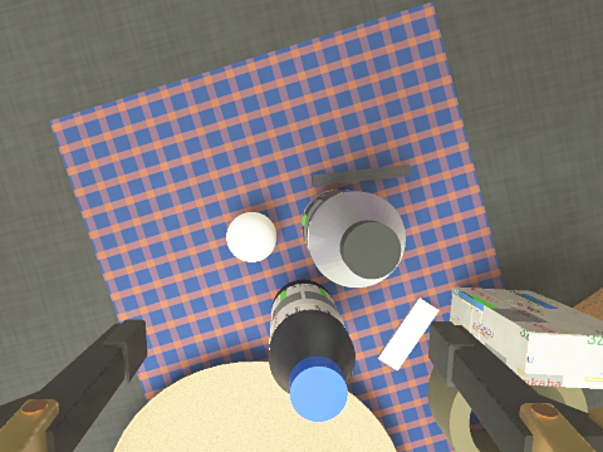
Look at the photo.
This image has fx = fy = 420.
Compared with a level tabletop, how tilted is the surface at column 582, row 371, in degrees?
0
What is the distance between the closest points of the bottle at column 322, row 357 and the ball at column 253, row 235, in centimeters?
3.2
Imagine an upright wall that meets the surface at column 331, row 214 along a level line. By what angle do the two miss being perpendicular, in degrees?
59
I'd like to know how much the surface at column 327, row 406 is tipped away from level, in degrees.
0
